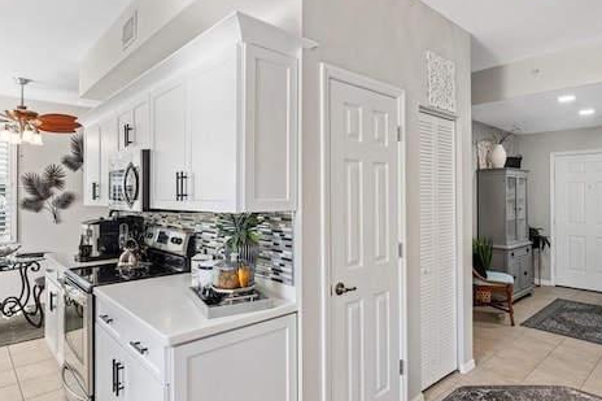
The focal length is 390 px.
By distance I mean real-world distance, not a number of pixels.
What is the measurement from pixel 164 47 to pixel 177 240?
142 centimetres

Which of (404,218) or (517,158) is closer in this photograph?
(404,218)

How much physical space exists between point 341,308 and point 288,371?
44cm

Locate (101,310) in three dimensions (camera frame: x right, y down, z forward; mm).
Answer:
(-1143, 638, 2334)

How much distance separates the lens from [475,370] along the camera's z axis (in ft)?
10.5

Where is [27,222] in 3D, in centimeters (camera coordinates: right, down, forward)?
(-346, 28, 521)

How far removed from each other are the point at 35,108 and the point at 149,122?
3768 mm

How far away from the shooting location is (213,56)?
1.97 meters

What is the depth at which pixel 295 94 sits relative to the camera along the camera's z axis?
1.95m

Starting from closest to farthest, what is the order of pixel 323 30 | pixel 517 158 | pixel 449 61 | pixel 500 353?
pixel 323 30 → pixel 449 61 → pixel 500 353 → pixel 517 158

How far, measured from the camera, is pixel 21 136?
3.82m

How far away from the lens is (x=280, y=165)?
190 cm

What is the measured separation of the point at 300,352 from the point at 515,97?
350 cm

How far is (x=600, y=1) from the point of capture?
2659 millimetres

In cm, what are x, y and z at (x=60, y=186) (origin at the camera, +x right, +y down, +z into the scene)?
(-320, -19, 544)

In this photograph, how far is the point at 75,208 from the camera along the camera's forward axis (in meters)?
5.53

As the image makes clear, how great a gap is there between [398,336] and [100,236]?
272 cm

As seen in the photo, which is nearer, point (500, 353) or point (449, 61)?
point (449, 61)

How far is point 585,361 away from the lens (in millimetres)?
3288

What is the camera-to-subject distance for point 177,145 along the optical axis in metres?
2.31

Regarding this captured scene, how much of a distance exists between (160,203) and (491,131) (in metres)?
4.91

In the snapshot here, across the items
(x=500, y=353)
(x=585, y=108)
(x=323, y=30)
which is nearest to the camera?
(x=323, y=30)

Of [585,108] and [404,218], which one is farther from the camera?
[585,108]
